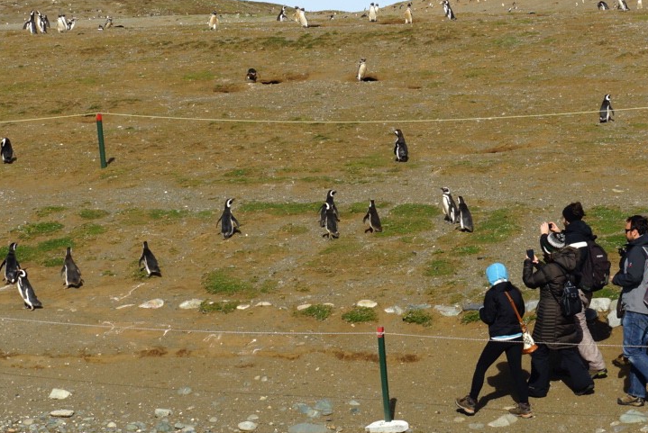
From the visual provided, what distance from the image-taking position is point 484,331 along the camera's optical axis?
13.6 meters

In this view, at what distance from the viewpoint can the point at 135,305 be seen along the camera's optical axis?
1607cm

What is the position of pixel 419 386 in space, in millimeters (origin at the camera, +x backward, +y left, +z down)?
(-12196, -1047, 1865)

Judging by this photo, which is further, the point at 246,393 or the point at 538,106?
the point at 538,106

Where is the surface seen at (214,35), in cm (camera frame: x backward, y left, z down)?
(-4174, 396, -663)

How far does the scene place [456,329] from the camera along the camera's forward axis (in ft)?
45.4

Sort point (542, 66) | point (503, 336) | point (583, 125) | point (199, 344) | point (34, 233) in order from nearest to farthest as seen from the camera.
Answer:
point (503, 336) → point (199, 344) → point (34, 233) → point (583, 125) → point (542, 66)

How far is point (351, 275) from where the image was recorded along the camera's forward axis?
1637 cm

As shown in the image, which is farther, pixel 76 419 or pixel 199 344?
pixel 199 344

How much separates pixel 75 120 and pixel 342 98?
708cm

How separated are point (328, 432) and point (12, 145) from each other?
18874 mm

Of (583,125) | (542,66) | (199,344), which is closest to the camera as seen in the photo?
(199,344)

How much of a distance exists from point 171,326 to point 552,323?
225 inches

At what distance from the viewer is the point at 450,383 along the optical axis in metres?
12.2

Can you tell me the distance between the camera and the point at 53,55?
1571 inches

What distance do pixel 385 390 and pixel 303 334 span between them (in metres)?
3.15

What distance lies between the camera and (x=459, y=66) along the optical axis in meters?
34.2

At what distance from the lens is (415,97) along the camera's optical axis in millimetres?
30430

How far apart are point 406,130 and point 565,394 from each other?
15.9 metres

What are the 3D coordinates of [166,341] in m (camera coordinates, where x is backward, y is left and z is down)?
(-14.35, 1.99, 1.59)

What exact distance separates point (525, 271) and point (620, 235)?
19.8ft

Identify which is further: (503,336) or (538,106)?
(538,106)

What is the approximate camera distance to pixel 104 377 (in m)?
13.4
